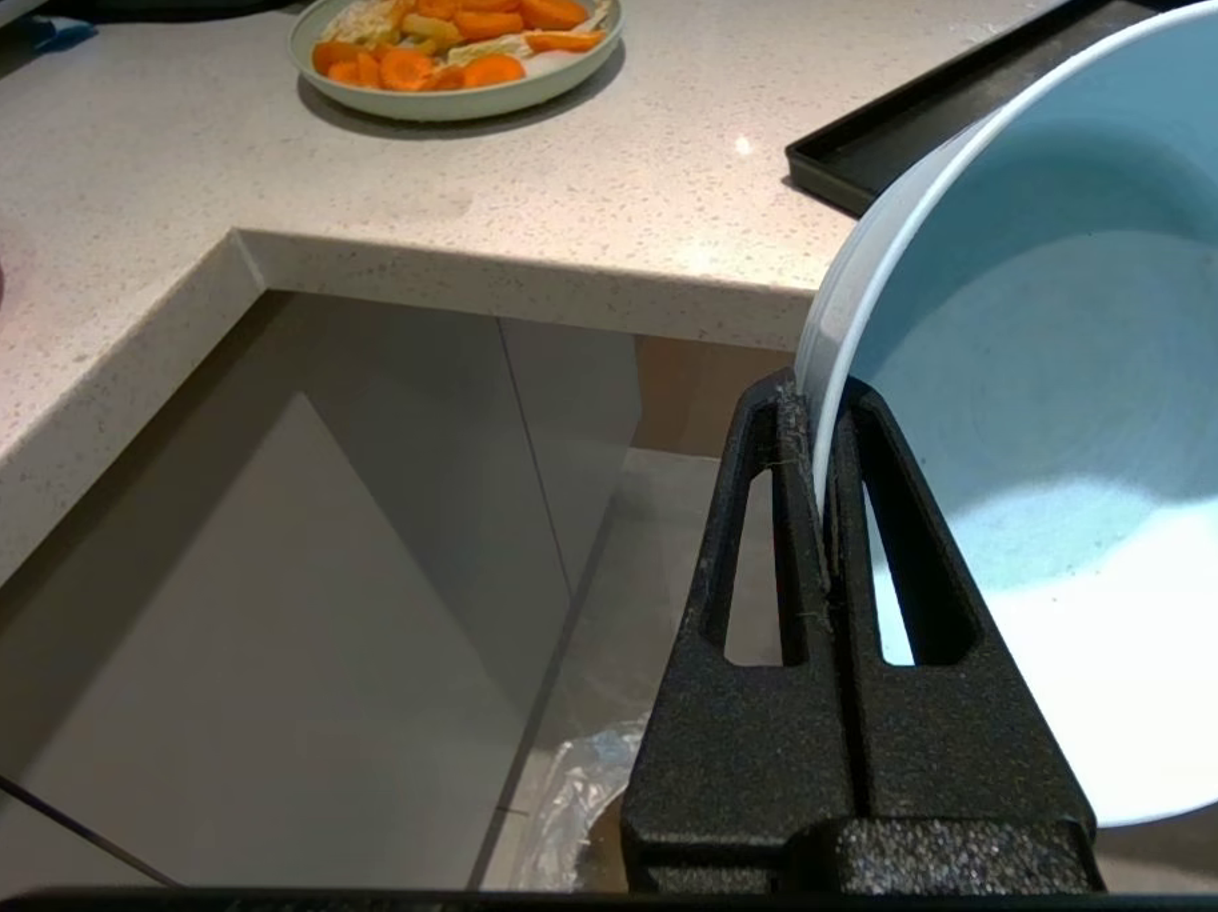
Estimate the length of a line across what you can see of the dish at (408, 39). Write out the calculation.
True span ~ 18.9 cm
Edge pixels: (291, 38), (616, 43)
Span in the image = sqrt((616 - 291)**2 + (43 - 38)**2) = 325 px
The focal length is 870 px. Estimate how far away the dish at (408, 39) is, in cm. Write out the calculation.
Distance = focal length * true span / span in the image = 870 * 18.9 / 325 = 50.6 cm
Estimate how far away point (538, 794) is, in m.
1.050
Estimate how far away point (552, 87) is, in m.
0.489
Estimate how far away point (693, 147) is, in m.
0.480
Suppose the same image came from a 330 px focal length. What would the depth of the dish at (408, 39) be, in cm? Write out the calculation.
Distance = focal length * true span / span in the image = 330 * 18.9 / 325 = 19.2 cm
